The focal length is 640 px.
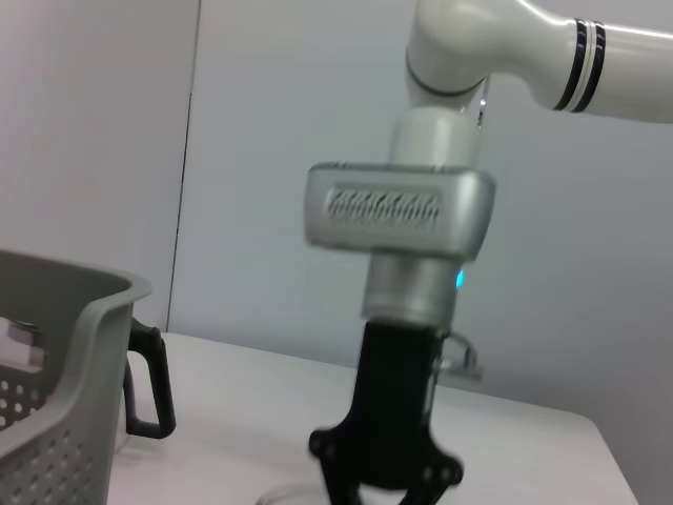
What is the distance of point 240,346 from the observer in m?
0.888

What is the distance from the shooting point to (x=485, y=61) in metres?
0.430

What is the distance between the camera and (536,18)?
16.61 inches

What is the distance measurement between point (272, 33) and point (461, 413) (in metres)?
0.551

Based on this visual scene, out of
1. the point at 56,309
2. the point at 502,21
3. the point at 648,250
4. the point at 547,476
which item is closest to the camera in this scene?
the point at 56,309

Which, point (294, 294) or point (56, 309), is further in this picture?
point (294, 294)

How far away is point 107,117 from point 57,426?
0.538 metres

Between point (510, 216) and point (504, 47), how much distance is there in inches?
18.23

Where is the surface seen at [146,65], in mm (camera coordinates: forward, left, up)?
(780, 221, 231)

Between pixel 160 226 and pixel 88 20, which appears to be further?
pixel 160 226

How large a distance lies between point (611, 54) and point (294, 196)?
526mm

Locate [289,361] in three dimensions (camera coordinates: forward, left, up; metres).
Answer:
(0.851, 0.053, -0.139)

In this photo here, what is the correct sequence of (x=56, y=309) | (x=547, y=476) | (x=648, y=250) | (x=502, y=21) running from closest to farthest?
(x=56, y=309)
(x=502, y=21)
(x=547, y=476)
(x=648, y=250)

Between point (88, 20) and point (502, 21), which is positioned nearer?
point (502, 21)

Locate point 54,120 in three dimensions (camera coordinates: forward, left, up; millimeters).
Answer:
(632, 269, 134)

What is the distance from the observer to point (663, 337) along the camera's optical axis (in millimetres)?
848

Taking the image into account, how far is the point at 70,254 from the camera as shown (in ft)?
2.276

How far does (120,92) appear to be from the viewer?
0.733 meters

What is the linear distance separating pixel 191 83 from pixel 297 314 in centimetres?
35.5

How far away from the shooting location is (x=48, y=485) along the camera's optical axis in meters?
0.250

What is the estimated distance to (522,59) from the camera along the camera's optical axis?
43.1cm

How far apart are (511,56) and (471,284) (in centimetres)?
48.7

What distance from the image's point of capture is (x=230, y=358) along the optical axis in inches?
32.84
